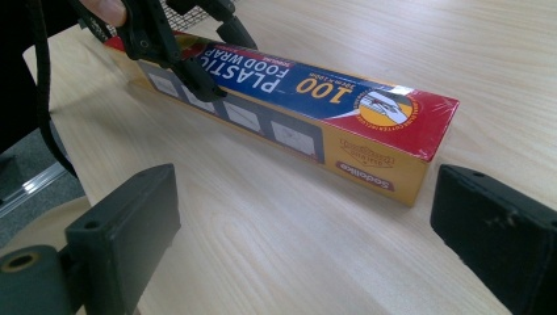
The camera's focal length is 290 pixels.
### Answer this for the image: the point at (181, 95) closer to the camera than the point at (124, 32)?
no

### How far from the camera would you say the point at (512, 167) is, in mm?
roughly 187 mm

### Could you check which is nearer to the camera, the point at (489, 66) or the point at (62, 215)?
the point at (489, 66)

